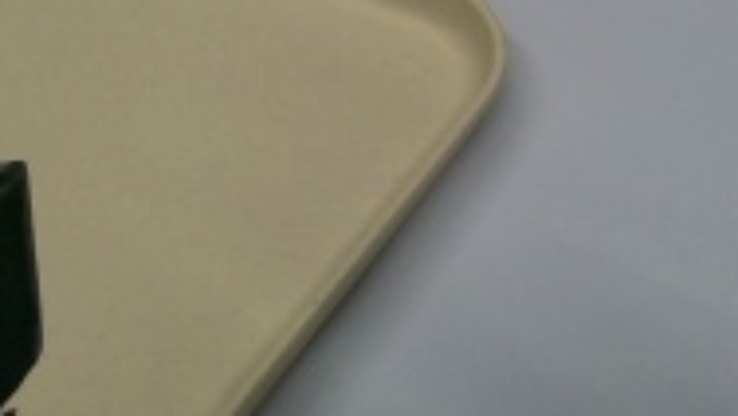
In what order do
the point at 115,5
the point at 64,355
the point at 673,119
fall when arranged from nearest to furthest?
the point at 64,355 < the point at 673,119 < the point at 115,5

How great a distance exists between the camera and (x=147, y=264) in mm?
191

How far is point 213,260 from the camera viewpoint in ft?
0.625

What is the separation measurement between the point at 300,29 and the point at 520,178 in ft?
0.249

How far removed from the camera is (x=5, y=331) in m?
0.084

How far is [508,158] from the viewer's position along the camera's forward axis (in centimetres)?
21.0

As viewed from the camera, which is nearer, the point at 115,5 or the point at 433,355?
the point at 433,355

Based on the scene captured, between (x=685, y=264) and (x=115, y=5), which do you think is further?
(x=115, y=5)

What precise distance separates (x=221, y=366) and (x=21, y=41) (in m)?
0.124

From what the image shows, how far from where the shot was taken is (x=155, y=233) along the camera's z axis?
196 millimetres

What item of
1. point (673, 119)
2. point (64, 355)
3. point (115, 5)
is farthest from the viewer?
point (115, 5)

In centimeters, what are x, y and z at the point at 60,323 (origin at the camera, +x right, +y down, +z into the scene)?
(-6.5, 2.4, 18.3)

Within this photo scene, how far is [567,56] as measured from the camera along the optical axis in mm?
231

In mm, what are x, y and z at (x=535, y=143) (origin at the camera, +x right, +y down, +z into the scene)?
(42, -16, 212)

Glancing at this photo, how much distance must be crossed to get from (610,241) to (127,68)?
133 mm

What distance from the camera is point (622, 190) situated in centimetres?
20.2

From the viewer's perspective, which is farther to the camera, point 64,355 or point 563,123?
point 563,123

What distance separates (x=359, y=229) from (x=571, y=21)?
96mm

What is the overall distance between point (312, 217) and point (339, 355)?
0.109ft

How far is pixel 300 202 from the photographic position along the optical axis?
0.199 metres

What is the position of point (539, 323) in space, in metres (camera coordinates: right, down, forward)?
(0.036, 0.024, 0.182)

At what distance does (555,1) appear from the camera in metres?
0.246

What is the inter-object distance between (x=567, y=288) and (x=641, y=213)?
2.8 centimetres
